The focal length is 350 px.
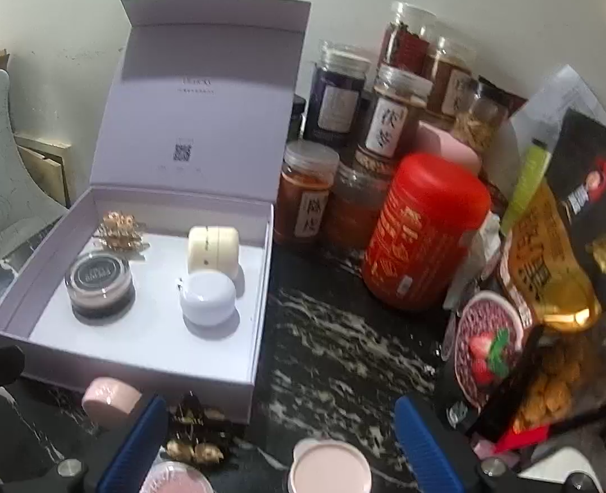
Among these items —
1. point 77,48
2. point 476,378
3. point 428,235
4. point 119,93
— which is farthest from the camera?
point 77,48

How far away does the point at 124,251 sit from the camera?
0.350 meters

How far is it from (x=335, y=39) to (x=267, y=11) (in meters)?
0.116

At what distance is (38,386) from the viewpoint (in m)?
0.208

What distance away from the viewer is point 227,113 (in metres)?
0.363

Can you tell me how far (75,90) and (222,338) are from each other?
788 mm

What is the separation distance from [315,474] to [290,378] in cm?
9.2

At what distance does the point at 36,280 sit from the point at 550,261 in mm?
422

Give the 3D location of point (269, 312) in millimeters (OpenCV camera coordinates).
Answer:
(-32, 64, 331)

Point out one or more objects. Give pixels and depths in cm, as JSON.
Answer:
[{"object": "gold clip", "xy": [196, 434], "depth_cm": 18.8}, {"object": "pink-lidded pot", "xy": [329, 479], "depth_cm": 19.5}, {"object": "red canister", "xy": [424, 231], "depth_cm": 30.8}, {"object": "pink round compact", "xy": [110, 400], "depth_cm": 17.7}]

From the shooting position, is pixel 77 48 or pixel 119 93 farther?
pixel 77 48

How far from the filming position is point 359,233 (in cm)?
40.2

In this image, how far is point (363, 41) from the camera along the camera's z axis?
1.327 ft

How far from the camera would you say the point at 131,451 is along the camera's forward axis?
72 mm

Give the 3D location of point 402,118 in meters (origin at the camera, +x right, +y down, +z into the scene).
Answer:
(0.105, -0.138, 0.338)

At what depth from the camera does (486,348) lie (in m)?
0.228

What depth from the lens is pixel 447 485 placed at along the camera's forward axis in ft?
0.213

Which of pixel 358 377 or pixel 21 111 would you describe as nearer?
pixel 358 377
